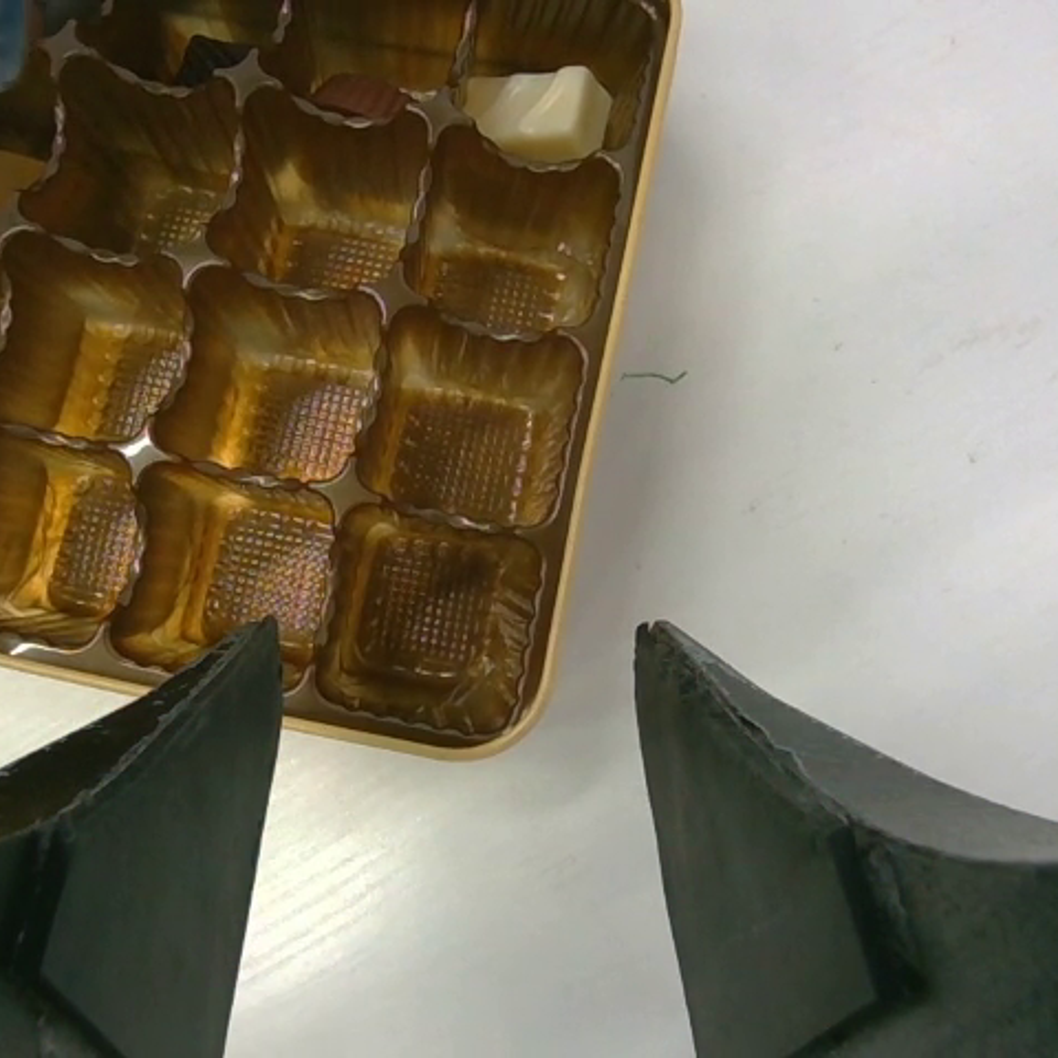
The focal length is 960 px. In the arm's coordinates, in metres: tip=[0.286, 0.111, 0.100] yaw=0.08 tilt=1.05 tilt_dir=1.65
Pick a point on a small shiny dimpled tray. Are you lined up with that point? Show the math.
Small shiny dimpled tray: pixel (168, 395)
Going straight down, the gripper lands at: (461, 658)
Gap right in the image: about -0.061 m
Gap up in the image: about 0.054 m
Image right, in the arm's axes = (cos(yaw), sin(yaw)) = (cos(0.08), sin(0.08)) = (0.997, 0.080)
Image up, in the arm's axes = (-sin(yaw), cos(yaw)) = (-0.080, 0.997)
Move = gap right * image right + gap up * image up = -0.061 * (0.997, 0.080) + 0.054 * (-0.080, 0.997) = (-0.065, 0.049) m
Goal = tip + move = (0.286, 0.111) + (-0.065, 0.049) = (0.221, 0.160) m
Distance to move = sqrt((-0.065)^2 + 0.049^2) = 0.081 m
Lined up (within 0.02 m)? 0.081 >= 0.02, so no
